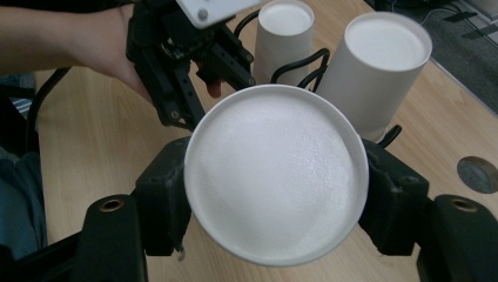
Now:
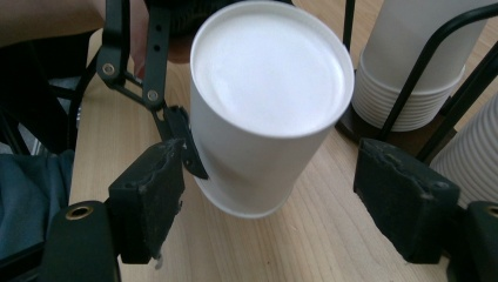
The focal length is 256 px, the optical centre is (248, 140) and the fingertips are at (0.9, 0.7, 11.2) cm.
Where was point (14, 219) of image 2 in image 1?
[7, 216]
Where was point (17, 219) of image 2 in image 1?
[8, 216]
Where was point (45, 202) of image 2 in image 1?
[25, 200]
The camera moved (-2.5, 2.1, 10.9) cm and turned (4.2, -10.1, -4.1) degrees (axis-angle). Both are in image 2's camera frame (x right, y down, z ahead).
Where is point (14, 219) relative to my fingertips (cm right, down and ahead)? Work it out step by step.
Same point in image 1: (7, 216)
Lens distortion: small
Corrected for the turn = (7, 216) rotated by (-4.2, 10.1, 4.1) degrees = (72, 211)
Disparity in x = 72 - 14 = 58 px
Pixels from centre = 72 - 248 = -176 px
Depth = (focal length · move right - pixels from centre · move ahead) / disparity = (256 · (-2.5) - (-176) · 10.9) / 58 = (-640 - (-1918.4)) / 58 = 1278.4 / 58 = 22.0 cm
Right of the camera = (x - centre x) · depth / focal length = (14 - 248) · 22.0 / 256 = -20.1 cm
Down from the camera = (y - centre y) · depth / focal length = (219 - 140) · 22.0 / 256 = 6.8 cm
Offset = (right, down, depth) - fingertips = (-20.1, 6.8, 22.0) - (0.9, 0.7, 11.2) = (-21.0, 6.1, 10.8) cm
Would closing now pinch that exact spot? no
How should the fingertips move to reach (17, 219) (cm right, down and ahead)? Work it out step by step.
Same point in image 1: (8, 216)
Lens distortion: small
Corrected for the turn = (8, 216) rotated by (-4.2, 10.1, 4.1) degrees = (73, 211)
Disparity in x = 73 - 17 = 56 px
Pixels from centre = 73 - 248 = -175 px
Depth = (focal length · move right - pixels from centre · move ahead) / disparity = (256 · (-2.5) - (-175) · 10.9) / 56 = (-640 - (-1907.5)) / 56 = 1267.5 / 56 = 22.6 cm
Right of the camera ≈ -20.6 cm
Down from the camera ≈ 7.0 cm
Offset = (right, down, depth) - fingertips = (-20.6, 7.0, 22.6) - (0.9, 0.7, 11.2) = (-21.5, 6.3, 11.4) cm
Would closing now pinch that exact spot? no
